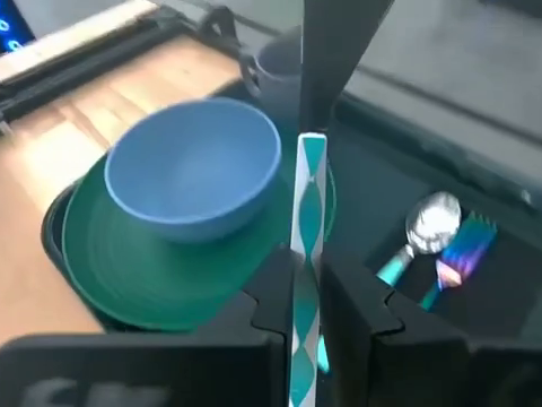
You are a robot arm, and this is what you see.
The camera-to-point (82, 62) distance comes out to 546 millimeters.
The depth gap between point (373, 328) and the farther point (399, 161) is 338 millimeters.
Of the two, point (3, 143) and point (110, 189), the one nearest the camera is point (110, 189).
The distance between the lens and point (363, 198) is 372 millimeters.
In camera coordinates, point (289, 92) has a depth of 368 millimeters.
